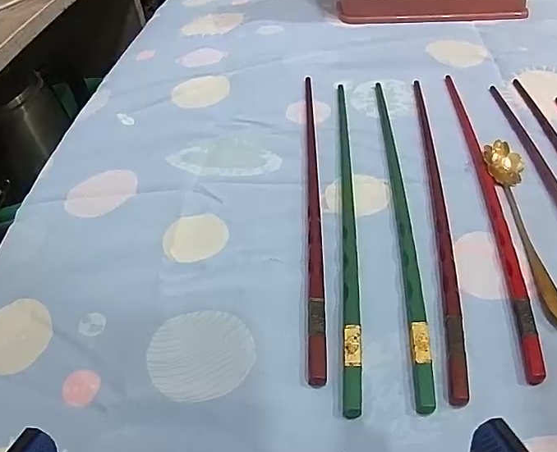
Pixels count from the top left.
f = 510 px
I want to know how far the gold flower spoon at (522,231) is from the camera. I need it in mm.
239 mm
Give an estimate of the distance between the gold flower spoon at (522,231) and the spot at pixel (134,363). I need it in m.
0.201 m
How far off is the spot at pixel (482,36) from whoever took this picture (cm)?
39.2 cm
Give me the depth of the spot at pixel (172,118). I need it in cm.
35.2 cm
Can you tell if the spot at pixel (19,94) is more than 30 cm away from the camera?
yes
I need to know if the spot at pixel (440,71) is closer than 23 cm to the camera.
no
